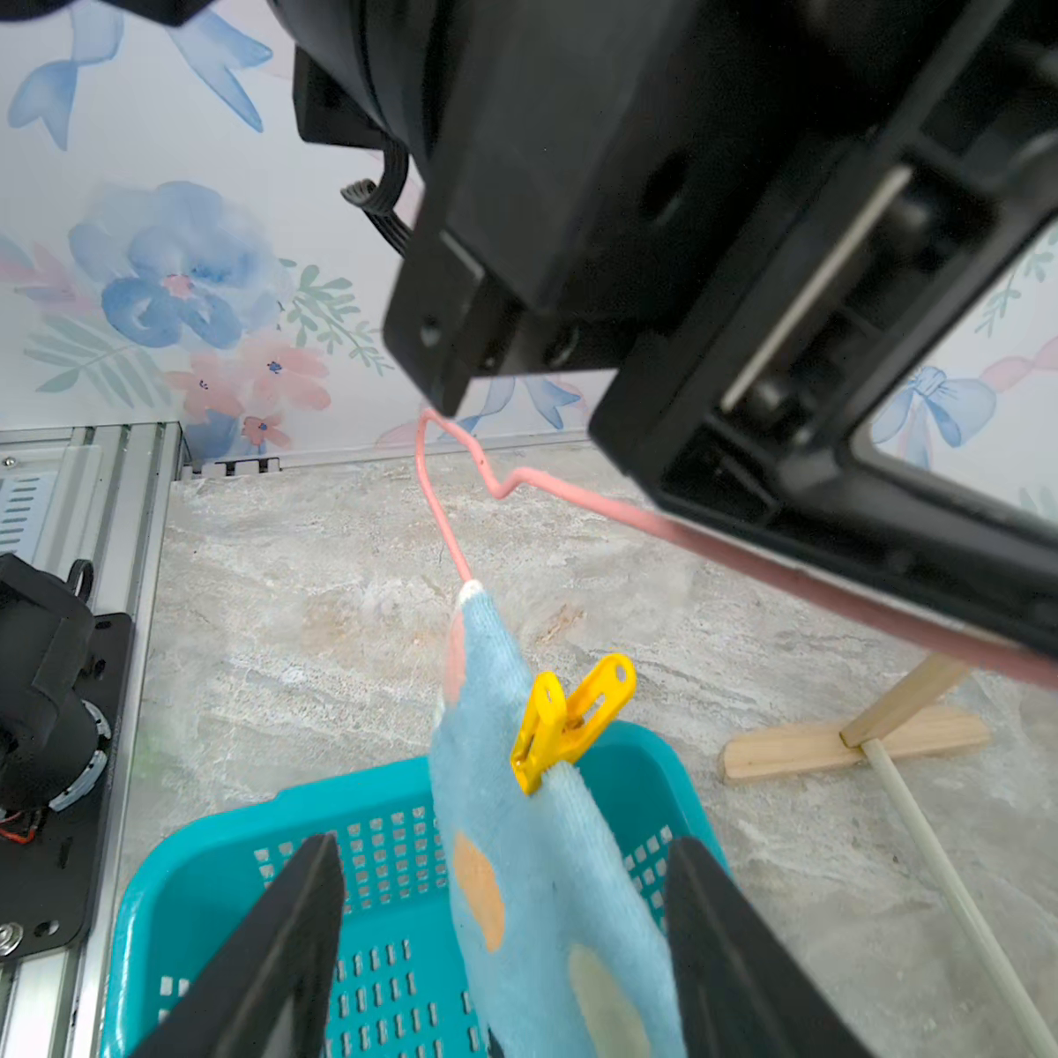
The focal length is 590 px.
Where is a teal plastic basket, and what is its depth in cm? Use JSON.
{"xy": [358, 799], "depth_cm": 28.3}
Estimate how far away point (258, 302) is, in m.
0.52
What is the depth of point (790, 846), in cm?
39.8
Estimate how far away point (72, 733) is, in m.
0.34
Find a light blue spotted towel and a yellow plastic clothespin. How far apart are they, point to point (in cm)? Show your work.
Light blue spotted towel: pixel (564, 949), depth ~ 17.3 cm
Yellow plastic clothespin: pixel (558, 733), depth ~ 17.0 cm
Gap in the image plane ~ 6.1 cm
Depth gap = 17.3 - 17.0 = 0.3 cm
Total distance = sqrt(gap in the image plane**2 + depth gap**2) = sqrt(6.1**2 + 0.3**2) = 6.1 cm
